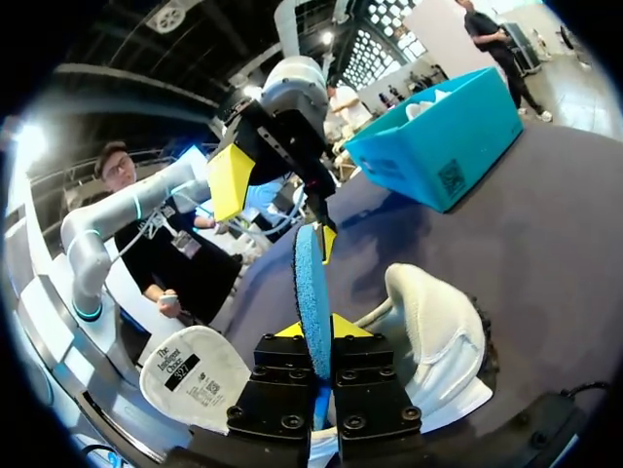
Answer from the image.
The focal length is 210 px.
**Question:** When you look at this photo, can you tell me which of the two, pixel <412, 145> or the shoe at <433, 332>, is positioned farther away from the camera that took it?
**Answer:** pixel <412, 145>

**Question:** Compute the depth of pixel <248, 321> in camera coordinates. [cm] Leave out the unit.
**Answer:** 46.9

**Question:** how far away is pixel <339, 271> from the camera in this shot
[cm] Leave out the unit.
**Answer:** 36.1

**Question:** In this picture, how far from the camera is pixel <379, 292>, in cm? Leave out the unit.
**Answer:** 25.5

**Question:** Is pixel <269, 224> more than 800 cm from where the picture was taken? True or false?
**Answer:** false

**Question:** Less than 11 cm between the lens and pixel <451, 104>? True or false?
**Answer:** false

